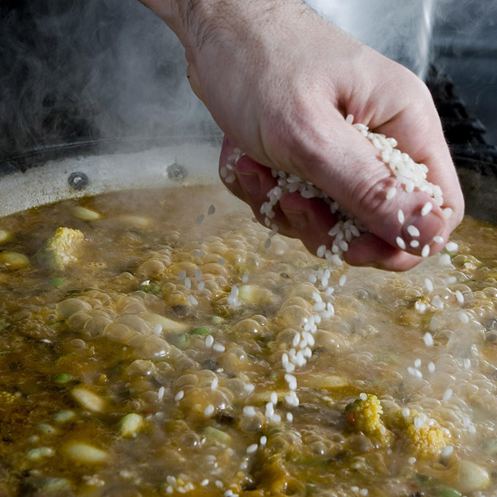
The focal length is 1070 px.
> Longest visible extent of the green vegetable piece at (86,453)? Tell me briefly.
Approximately 1.8 centimeters.
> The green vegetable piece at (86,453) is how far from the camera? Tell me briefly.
About 41.4 centimeters.
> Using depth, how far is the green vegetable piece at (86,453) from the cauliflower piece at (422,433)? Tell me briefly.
Close to 13.2 centimeters.
